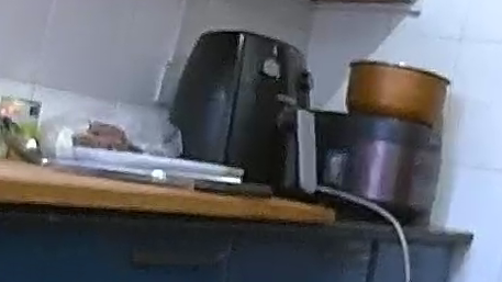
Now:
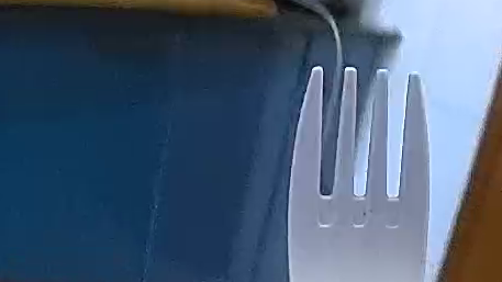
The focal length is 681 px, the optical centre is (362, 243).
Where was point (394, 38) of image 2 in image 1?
[466, 239]
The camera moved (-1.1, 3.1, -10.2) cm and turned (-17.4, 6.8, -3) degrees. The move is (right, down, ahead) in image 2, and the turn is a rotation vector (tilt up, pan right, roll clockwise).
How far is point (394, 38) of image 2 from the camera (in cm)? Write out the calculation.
Match in image 1: (466, 239)
Lens distortion: too large to triangulate
Estimated depth ~ 157.6 cm
